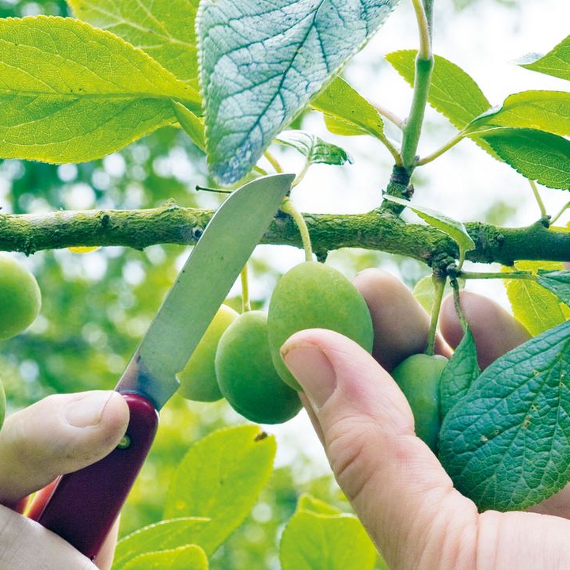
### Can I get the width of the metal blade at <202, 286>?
about 0.6 inches

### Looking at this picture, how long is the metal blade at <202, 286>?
about 3.1 inches

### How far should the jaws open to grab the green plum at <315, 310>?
about 1.1 inches

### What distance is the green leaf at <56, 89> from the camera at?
about 15.5 inches

